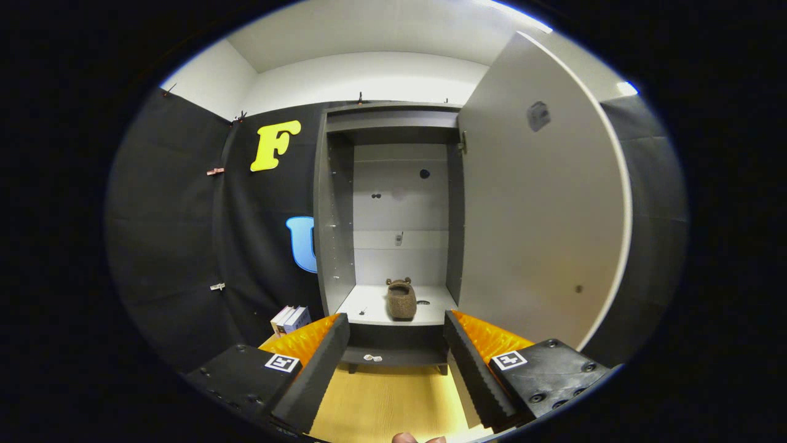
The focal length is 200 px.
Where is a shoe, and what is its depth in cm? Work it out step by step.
Pixel: (401, 299)
Endpoints: (385, 300), (416, 298)
Span in pixels = sqrt((416 - 385)^2 + (300 - 298)^2) = 31 px
True span: about 8.0 cm
Depth = focal length * true span / span in pixels = 200 * 8.0 / 31 = 51.6 cm
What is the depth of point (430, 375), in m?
0.525
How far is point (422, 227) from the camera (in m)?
0.727
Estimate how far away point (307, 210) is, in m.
0.831
